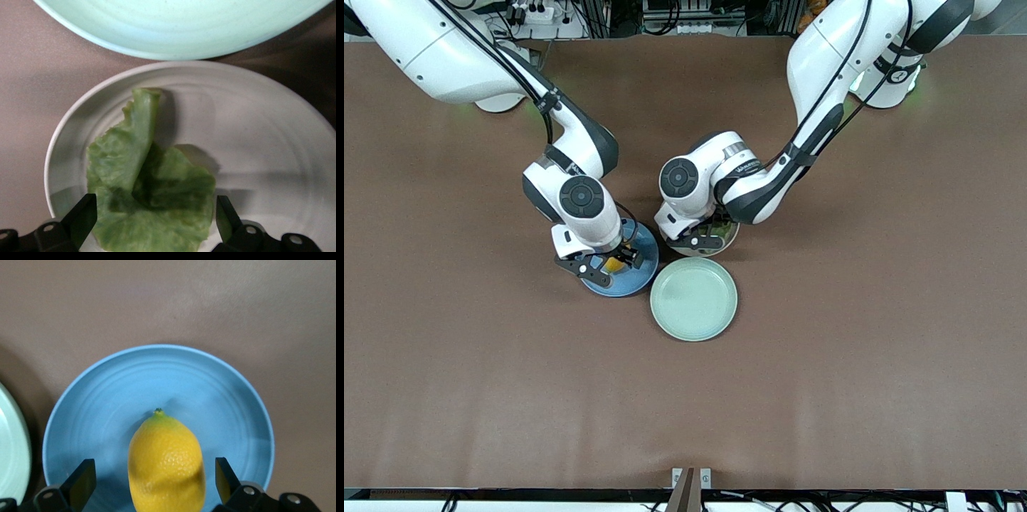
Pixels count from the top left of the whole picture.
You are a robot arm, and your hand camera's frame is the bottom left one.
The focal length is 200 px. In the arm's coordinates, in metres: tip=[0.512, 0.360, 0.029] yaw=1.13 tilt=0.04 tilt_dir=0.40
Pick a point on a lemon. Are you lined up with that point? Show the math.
Lemon: at (166, 461)
Going straight down, the gripper lands at: (156, 460)
Offset right in the image ≈ 0.008 m
Offset up in the image ≈ 0.014 m
Image right, in the arm's axes = (cos(yaw), sin(yaw)) = (cos(1.13), sin(1.13)) = (0.427, 0.904)
Image up, in the arm's axes = (-sin(yaw), cos(yaw)) = (-0.904, 0.427)
Move = offset right × image right + offset up × image up = 0.008 × (0.427, 0.904) + 0.014 × (-0.904, 0.427) = (-0.009, 0.013) m
Target = tip + move = (0.512, 0.360) + (-0.009, 0.013) = (0.503, 0.373) m
Distance to move = √((-0.009)² + 0.013²) = 0.016 m
Lined up (within 0.02 m)? 0.016 < 0.02, so yes
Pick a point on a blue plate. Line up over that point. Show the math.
Blue plate: at (95, 396)
Going straight down, the gripper lands at: (156, 460)
Offset right in the image ≈ -0.049 m
Offset up in the image ≈ 0.051 m
Image right, in the arm's axes = (cos(yaw), sin(yaw)) = (cos(1.13), sin(1.13)) = (0.427, 0.904)
Image up, in the arm's axes = (-sin(yaw), cos(yaw)) = (-0.904, 0.427)
Move = offset right × image right + offset up × image up = -0.049 × (0.427, 0.904) + 0.051 × (-0.904, 0.427) = (-0.067, -0.023) m
Target = tip + move = (0.512, 0.360) + (-0.067, -0.023) = (0.445, 0.337) m
Distance to move = √((-0.067)² + (-0.023)²) = 0.071 m
Lined up to begin with (within 0.02 m)? 0.071 ≥ 0.02, so no
